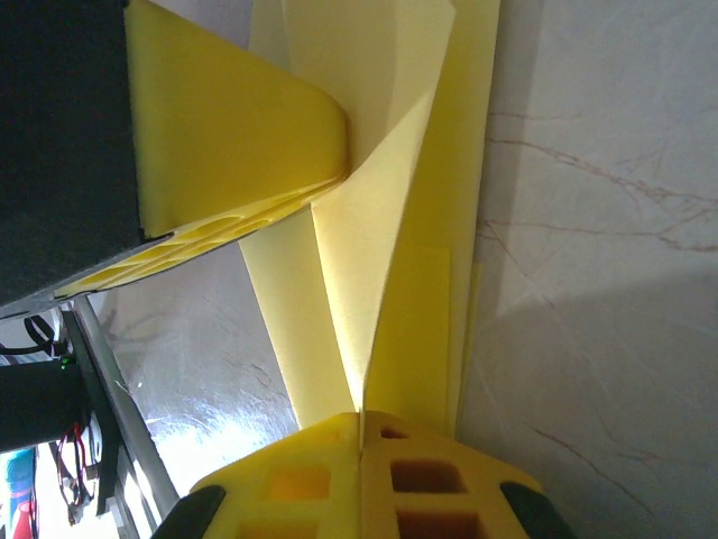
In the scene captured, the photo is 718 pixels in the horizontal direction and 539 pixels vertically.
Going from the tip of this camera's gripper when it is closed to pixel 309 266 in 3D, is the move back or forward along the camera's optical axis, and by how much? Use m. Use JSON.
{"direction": "forward", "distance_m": 0.026}

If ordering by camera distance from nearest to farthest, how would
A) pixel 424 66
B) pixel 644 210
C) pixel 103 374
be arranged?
1. pixel 644 210
2. pixel 424 66
3. pixel 103 374

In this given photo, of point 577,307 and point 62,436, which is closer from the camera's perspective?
point 577,307

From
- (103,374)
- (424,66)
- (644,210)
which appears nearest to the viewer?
(644,210)

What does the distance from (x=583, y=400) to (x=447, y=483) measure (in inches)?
0.99

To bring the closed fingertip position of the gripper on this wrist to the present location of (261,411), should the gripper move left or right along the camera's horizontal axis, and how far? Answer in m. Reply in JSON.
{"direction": "left", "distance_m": 0.031}

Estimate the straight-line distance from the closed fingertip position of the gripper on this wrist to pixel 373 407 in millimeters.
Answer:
7

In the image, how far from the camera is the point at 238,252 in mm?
154

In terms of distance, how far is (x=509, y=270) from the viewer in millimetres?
75

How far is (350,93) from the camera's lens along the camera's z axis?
9.2cm

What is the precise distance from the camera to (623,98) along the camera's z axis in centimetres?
6.2

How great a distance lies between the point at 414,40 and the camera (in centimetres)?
8.2

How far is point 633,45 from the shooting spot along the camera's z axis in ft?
0.20

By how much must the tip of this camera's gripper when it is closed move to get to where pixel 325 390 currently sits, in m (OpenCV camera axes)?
(-0.009, -0.005, 0.020)

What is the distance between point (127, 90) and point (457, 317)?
65mm

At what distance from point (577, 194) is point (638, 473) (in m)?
0.04

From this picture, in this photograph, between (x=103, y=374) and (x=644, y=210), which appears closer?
(x=644, y=210)

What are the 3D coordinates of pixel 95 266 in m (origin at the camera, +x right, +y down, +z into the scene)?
(-0.039, -0.001, 0.067)

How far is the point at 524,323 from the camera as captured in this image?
0.07m

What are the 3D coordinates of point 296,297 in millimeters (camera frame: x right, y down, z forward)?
(-16, 7, 123)

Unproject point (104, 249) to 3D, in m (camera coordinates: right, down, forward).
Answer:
(-0.037, -0.003, 0.065)

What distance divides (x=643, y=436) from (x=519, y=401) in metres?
0.02

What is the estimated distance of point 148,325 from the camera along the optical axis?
0.23m

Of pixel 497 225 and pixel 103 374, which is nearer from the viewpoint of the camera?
pixel 497 225

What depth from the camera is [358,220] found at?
0.307 feet

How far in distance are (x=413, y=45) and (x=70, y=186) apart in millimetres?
63

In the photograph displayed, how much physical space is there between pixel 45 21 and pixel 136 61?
0.53 inches
